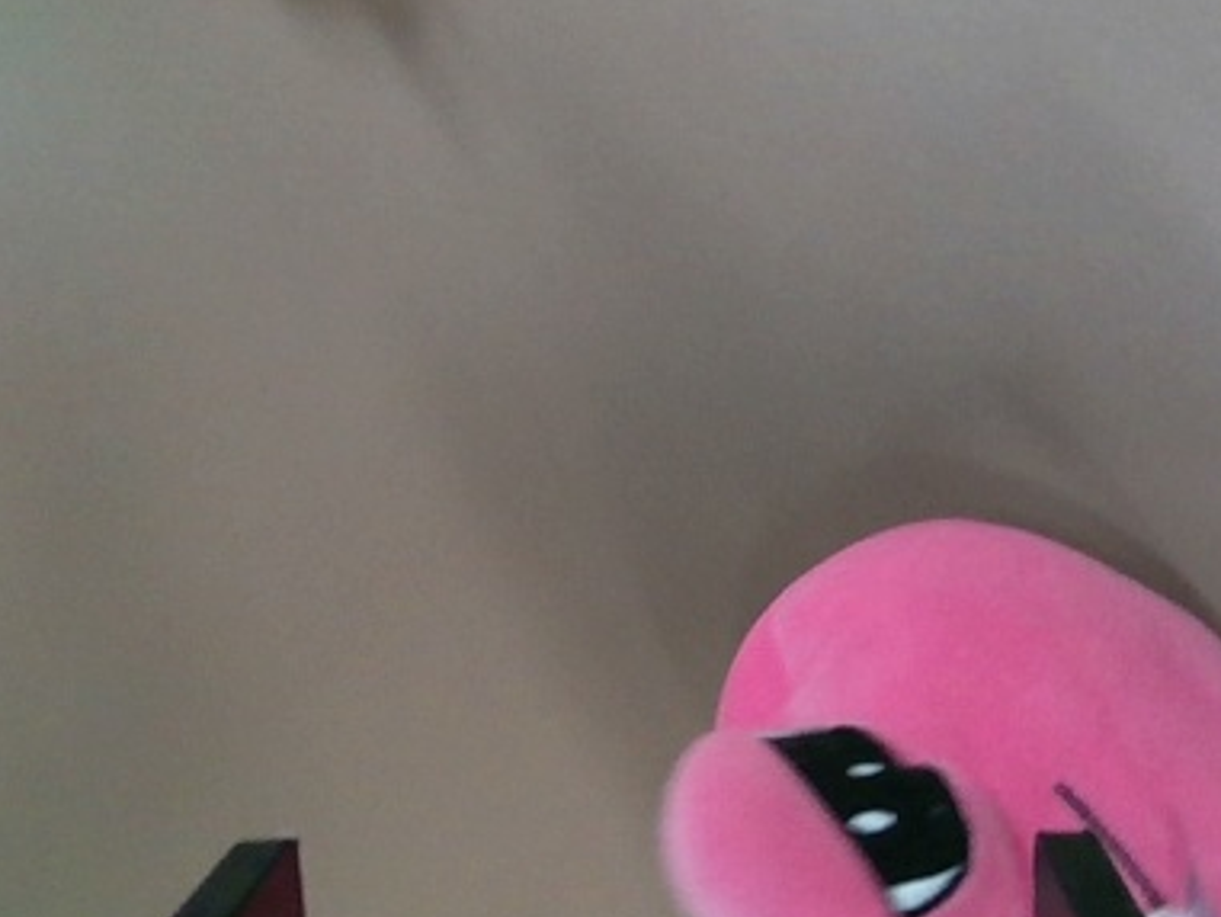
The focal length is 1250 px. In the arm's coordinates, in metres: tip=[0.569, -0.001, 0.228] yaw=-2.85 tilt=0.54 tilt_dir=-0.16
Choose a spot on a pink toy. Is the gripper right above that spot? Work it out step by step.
Pink toy: pixel (953, 694)
Spot straight below the gripper: (828, 786)
Offset right in the image ≈ 0.004 m
Offset up in the image ≈ 0.010 m
Image right, in the arm's axes = (cos(yaw), sin(yaw)) = (cos(-2.85), sin(-2.85)) = (-0.958, -0.287)
Image up, in the arm's axes = (-sin(yaw), cos(yaw)) = (0.287, -0.958)
Move = offset right × image right + offset up × image up = 0.004 × (-0.958, -0.287) + 0.010 × (0.287, -0.958) = (-0.001, -0.011) m
Target = tip + move = (0.569, -0.001) + (-0.001, -0.011) = (0.568, -0.012) m
Length of the move = √((-0.001)² + (-0.011)²) = 0.011 m
Lined up (within 0.02 m)? 0.011 < 0.02, so yes
